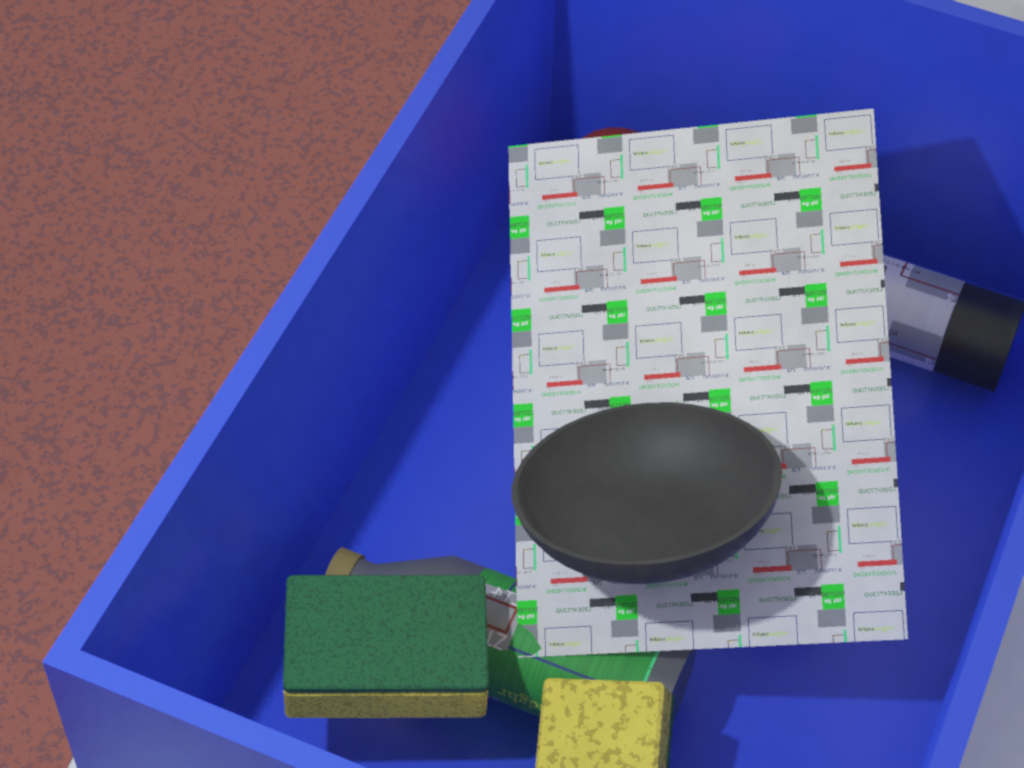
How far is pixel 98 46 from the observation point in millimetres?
2472

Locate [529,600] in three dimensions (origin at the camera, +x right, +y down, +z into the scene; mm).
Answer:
(10, 119, 1149)

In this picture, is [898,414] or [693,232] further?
[898,414]

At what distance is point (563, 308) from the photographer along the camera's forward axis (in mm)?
1185

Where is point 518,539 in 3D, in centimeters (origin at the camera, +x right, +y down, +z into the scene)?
(0.4, 8.6, 115.9)

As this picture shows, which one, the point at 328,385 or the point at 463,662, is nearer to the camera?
the point at 463,662

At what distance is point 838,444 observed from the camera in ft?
3.705

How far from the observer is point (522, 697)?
1151 millimetres

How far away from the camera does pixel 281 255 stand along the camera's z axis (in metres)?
2.284

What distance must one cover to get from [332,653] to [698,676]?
23.3 centimetres

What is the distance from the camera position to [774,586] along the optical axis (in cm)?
111.9

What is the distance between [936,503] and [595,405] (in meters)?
0.249

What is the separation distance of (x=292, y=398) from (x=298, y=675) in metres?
0.149

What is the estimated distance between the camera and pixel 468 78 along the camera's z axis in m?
1.228

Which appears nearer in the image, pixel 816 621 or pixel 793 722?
pixel 816 621

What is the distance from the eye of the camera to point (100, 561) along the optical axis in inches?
80.54

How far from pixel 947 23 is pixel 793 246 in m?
0.183
